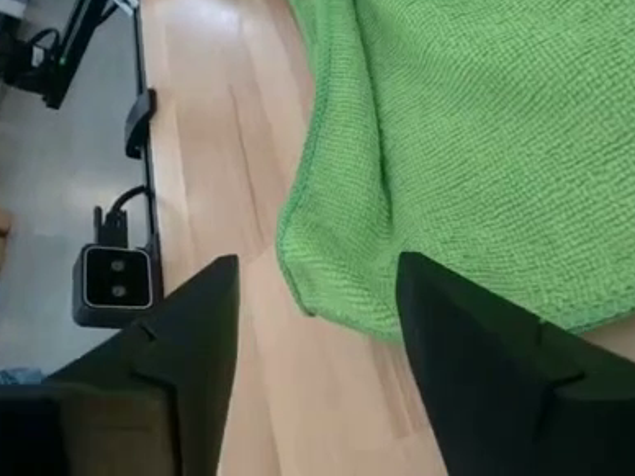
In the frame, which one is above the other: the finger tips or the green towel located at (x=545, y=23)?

The green towel located at (x=545, y=23) appears above the finger tips in the frame.

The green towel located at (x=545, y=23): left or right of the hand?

The green towel? right.

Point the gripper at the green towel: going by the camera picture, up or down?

In the picture, up.

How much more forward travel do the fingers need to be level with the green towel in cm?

7.3 centimetres from the fingertips.

